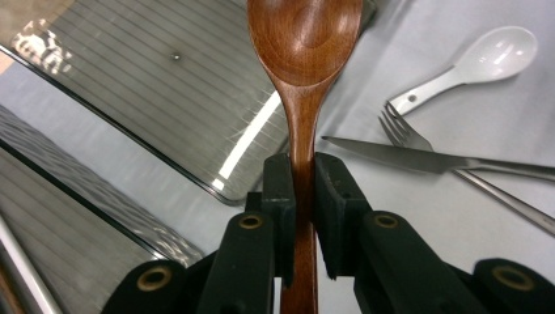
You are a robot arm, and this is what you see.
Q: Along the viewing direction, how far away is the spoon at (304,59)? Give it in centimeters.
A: 8.8
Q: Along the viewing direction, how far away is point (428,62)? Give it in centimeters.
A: 25.4
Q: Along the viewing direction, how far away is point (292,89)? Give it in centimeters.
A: 8.9
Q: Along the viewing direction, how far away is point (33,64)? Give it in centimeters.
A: 24.1
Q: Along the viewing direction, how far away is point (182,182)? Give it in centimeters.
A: 22.4
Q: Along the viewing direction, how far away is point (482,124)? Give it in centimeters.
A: 24.1
